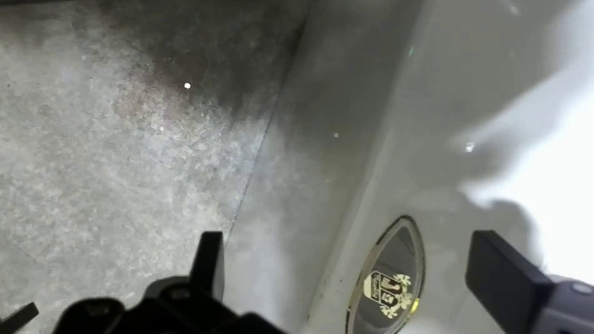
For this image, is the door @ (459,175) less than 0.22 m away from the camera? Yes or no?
no

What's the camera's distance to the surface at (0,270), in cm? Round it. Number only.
112

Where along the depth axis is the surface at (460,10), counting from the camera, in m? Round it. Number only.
0.29

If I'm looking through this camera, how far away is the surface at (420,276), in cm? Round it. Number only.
28

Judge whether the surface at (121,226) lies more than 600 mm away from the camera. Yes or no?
yes

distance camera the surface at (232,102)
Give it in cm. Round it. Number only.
115

